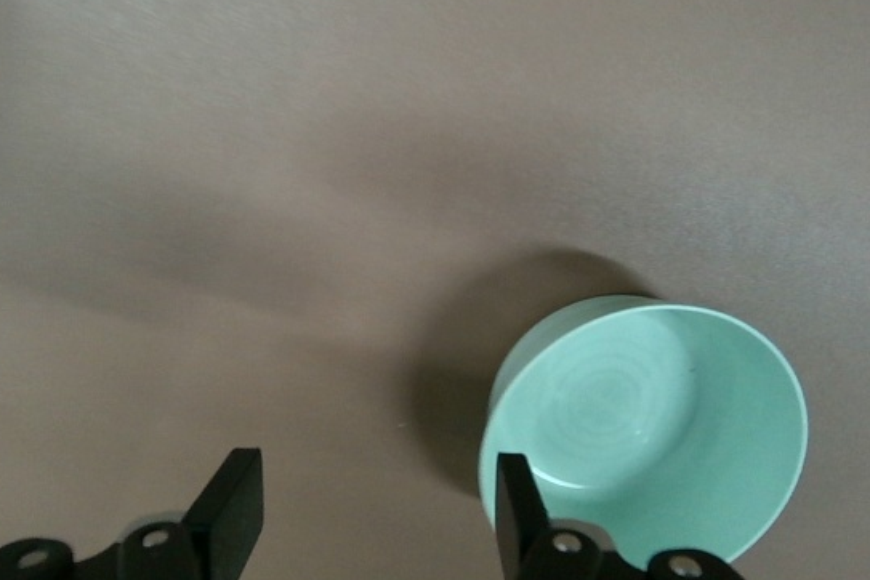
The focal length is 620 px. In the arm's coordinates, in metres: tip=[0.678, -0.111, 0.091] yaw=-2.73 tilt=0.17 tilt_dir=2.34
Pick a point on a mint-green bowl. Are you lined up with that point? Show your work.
Mint-green bowl: at (656, 414)
Spot straight below the gripper: (377, 364)
Gap right in the picture ~ 0.118 m
Gap up in the picture ~ -0.027 m
Picture right, in the arm's axes = (cos(yaw), sin(yaw)) = (cos(-2.73), sin(-2.73)) = (-0.916, -0.400)
Picture up, in the arm's axes = (-sin(yaw), cos(yaw)) = (0.400, -0.916)
Move = gap right * picture right + gap up * picture up = 0.118 * (-0.916, -0.400) + (-0.027) * (0.400, -0.916) = (-0.119, -0.022) m
Goal = tip + move = (0.678, -0.111) + (-0.119, -0.022) = (0.559, -0.133) m
Distance to move = sqrt((-0.119)**2 + (-0.022)**2) = 0.121 m
Lined up (within 0.02 m)? 0.121 >= 0.02, so no
